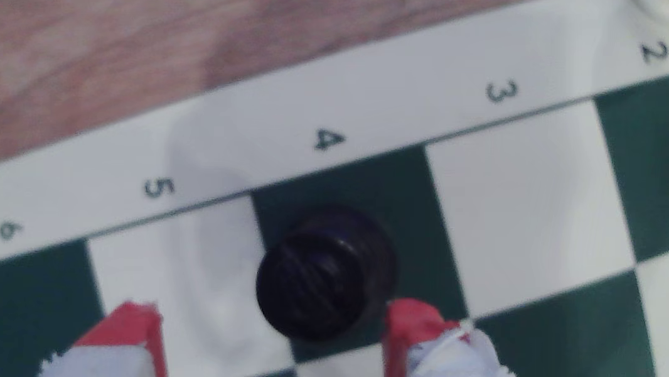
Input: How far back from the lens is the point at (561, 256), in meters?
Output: It's 0.156 meters away.
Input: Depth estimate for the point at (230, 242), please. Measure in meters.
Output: It's 0.161 meters away.
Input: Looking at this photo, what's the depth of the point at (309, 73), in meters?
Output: It's roughly 0.163 meters from the lens.
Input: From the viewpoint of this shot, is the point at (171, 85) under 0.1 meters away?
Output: no
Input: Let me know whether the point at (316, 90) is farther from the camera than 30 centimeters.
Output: no
